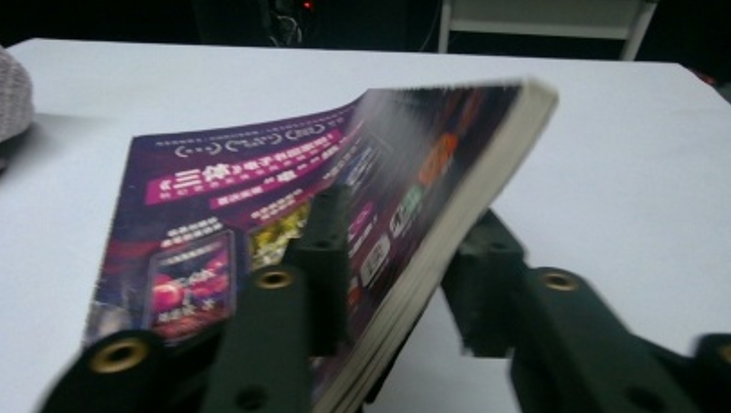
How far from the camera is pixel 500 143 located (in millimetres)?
77

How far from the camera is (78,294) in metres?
0.195

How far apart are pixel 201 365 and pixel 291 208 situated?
161mm

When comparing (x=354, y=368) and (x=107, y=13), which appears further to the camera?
(x=107, y=13)

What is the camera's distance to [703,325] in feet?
0.561

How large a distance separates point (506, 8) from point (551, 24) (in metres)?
0.184

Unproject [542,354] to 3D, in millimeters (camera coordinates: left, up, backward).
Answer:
(-28, -23, -62)

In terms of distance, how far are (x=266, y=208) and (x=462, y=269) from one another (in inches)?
6.47

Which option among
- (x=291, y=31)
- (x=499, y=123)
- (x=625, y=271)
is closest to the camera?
(x=499, y=123)

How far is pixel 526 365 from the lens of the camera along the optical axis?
0.229ft

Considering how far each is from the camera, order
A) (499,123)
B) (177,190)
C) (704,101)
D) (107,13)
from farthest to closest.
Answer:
(107,13) > (704,101) > (177,190) > (499,123)

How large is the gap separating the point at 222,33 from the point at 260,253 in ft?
4.709

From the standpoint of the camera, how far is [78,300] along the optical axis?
7.58 inches

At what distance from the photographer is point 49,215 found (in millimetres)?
243

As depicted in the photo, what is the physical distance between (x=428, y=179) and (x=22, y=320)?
0.209 m

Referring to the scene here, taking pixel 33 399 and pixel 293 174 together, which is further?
pixel 293 174

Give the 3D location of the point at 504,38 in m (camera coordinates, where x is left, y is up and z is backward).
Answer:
(-0.645, 0.779, -1.814)

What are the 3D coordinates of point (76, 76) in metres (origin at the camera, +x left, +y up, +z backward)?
(0.309, 0.139, -0.413)

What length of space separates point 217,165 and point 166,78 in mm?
205

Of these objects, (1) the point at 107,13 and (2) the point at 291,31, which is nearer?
(1) the point at 107,13

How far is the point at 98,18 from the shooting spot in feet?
4.008

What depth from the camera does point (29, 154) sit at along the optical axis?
29.9 centimetres

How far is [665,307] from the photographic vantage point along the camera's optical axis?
0.178 m
